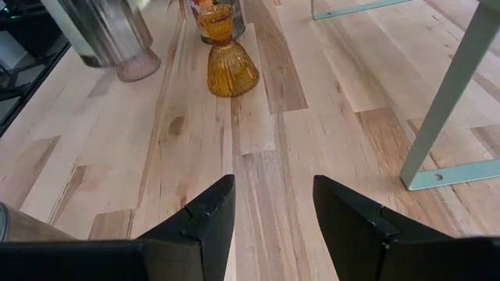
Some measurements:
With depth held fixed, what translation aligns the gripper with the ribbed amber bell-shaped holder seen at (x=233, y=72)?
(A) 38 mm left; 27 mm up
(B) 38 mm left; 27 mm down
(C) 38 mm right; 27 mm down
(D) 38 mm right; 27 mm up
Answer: (A) 38 mm left; 27 mm up
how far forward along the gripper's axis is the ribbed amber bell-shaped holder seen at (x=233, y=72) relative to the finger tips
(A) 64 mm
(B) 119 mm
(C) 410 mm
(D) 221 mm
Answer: (D) 221 mm
